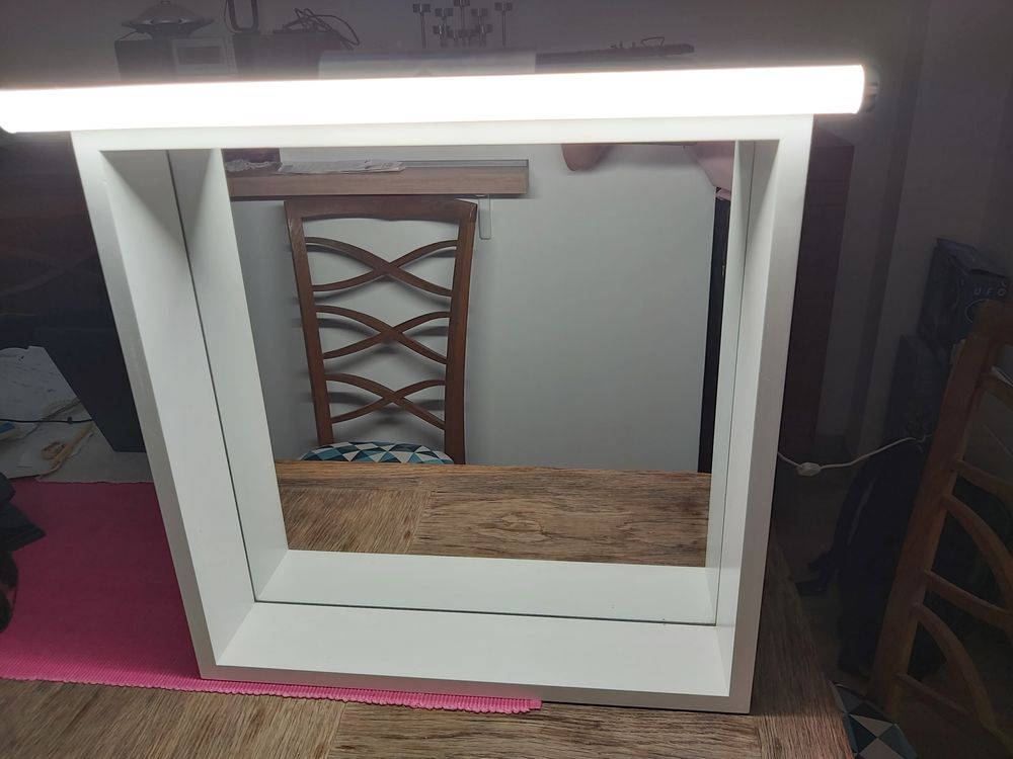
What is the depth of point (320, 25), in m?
2.031
